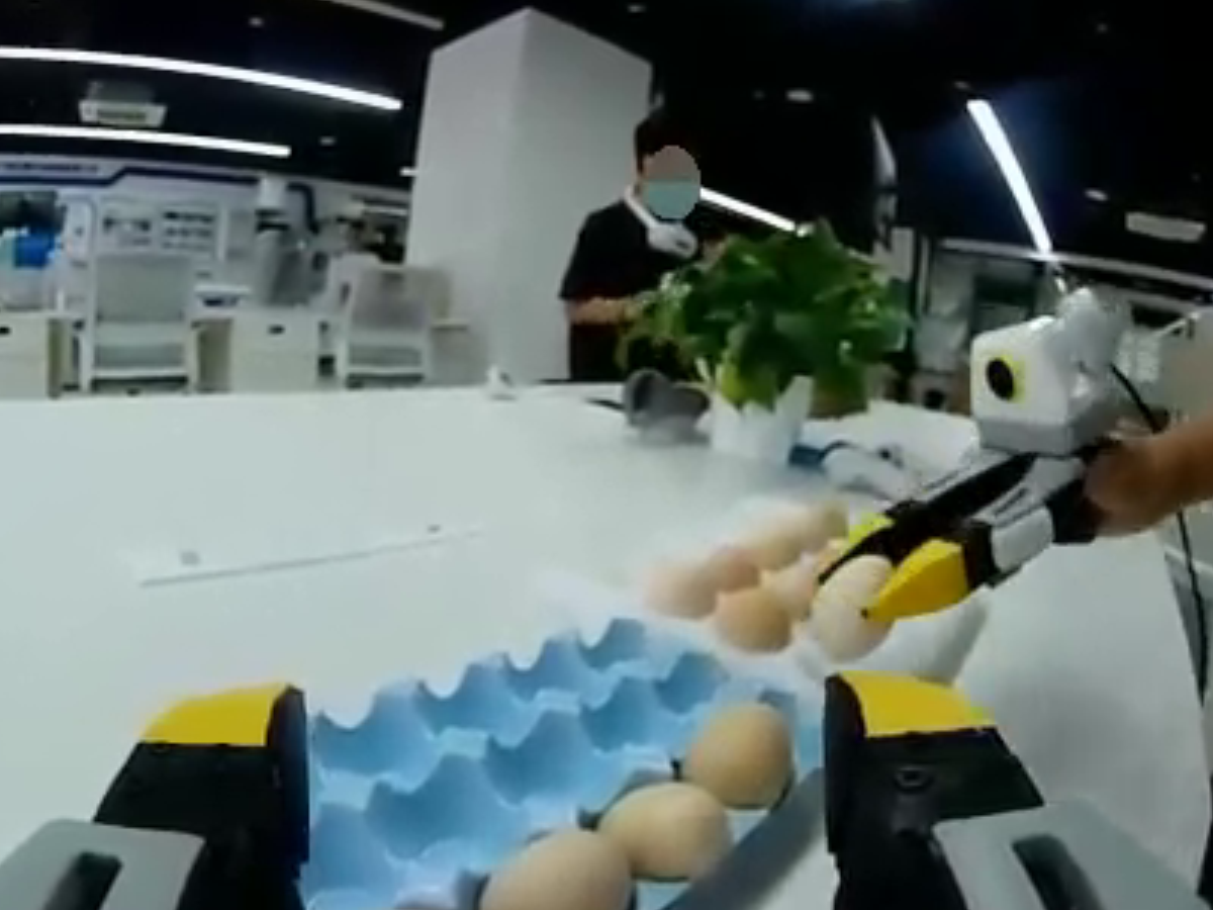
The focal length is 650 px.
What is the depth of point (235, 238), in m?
6.673
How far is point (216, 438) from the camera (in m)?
0.675
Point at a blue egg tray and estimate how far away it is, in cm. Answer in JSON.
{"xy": [435, 787], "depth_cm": 19.2}
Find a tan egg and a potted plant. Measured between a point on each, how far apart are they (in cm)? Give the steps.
Tan egg: at (556, 902), depth ~ 12.9 cm
Potted plant: at (786, 316), depth ~ 73.9 cm
Offset across the image ~ 35.6 cm
Depth offset = 73.9 - 12.9 = 61.0 cm
Total distance = sqrt(offset across the image**2 + depth offset**2) = sqrt(35.6**2 + 61.0**2) = 70.6 cm
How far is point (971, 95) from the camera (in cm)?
311.6
